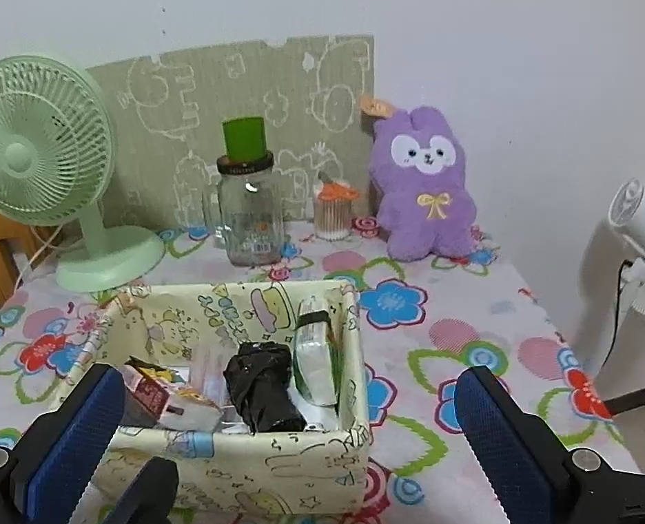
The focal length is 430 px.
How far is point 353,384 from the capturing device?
0.238 m

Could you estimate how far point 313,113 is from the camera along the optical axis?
0.593 m

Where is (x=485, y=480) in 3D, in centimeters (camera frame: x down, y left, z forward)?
(16.0, -12.2, 26.6)

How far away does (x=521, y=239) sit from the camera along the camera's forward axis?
2.329ft

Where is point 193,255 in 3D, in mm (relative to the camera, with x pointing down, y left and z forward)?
(-8, 182, 582)

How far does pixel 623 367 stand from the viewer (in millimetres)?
945

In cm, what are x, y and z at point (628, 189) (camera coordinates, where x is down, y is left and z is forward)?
(-11.4, -50.5, 55.6)

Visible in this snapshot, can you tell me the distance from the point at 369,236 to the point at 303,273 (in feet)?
0.428

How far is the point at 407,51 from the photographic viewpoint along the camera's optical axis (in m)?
0.552

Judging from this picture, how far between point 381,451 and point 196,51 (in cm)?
55.2

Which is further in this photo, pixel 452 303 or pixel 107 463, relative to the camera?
pixel 452 303

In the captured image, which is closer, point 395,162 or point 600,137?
point 395,162

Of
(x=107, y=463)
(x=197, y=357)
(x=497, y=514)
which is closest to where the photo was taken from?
(x=107, y=463)

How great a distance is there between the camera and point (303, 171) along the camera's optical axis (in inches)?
25.08

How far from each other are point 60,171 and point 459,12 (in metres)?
0.571

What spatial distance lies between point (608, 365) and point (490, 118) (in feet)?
2.580

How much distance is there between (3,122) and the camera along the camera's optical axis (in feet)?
1.123

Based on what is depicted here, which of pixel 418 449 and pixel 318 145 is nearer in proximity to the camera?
pixel 418 449

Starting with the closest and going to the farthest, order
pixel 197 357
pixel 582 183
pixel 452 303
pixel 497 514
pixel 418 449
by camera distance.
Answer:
1. pixel 497 514
2. pixel 418 449
3. pixel 197 357
4. pixel 452 303
5. pixel 582 183

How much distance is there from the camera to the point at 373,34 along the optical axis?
538 mm

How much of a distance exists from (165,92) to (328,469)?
0.555m

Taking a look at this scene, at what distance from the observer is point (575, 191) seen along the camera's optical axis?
66.7cm

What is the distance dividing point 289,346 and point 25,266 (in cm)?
65.2
